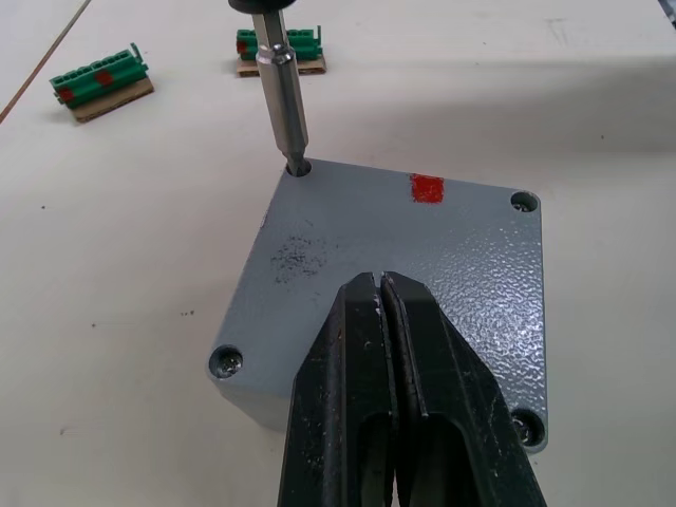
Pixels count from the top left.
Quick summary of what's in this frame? A black gripper is over a grey box with recessed corner screws and a red mark, a screwdriver bit sits in one corner hole, and two green parts lie behind it on a pale surface.
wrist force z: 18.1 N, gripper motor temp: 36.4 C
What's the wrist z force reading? 18.1 N
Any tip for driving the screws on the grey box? Keep the bit straight and fully seated.
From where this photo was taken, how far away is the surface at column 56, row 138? 205mm
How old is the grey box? Can't tell from a photo.
